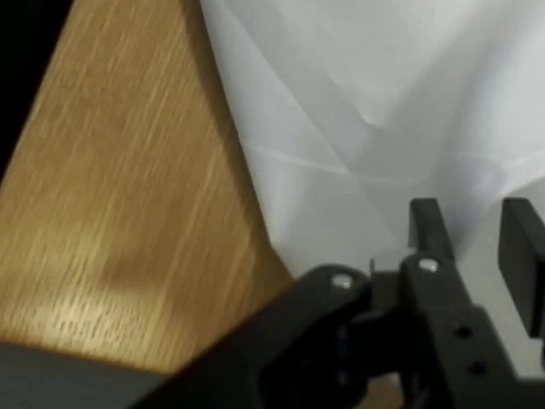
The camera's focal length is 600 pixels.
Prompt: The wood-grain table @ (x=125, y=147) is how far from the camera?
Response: 27.5 cm.

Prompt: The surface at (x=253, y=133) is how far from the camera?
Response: 25.4 cm.

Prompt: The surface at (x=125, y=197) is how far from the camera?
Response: 27.2 cm.

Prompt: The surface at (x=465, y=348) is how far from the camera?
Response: 9.1 cm.

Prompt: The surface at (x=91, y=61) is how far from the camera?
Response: 27.8 cm.

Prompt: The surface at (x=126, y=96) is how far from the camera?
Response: 27.8 cm.

